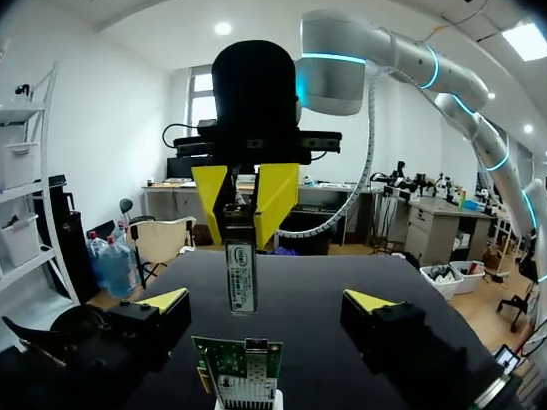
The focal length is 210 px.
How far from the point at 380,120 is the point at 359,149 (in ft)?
1.867

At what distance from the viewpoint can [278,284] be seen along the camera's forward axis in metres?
0.445

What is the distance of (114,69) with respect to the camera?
1491 millimetres

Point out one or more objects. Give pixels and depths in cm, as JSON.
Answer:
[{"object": "module", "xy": [241, 271], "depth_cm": 9.8}]

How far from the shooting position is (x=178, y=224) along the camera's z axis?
1.252 m

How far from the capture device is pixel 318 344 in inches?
10.65

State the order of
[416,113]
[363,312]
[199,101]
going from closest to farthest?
[363,312]
[416,113]
[199,101]

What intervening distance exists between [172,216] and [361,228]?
9.331 ft

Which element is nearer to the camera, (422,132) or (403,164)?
(403,164)

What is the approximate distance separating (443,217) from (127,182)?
11.087 ft

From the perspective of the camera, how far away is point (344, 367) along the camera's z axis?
22.0 centimetres

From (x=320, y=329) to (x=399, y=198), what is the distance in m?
2.024

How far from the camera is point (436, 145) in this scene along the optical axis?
7.981ft

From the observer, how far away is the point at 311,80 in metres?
0.260

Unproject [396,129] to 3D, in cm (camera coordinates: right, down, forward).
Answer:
(178.4, -111.0, 253.7)

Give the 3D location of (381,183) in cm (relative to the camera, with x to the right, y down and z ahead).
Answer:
(138.2, -28.7, 243.5)

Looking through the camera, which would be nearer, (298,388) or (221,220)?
(221,220)

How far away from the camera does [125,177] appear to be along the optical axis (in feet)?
6.795
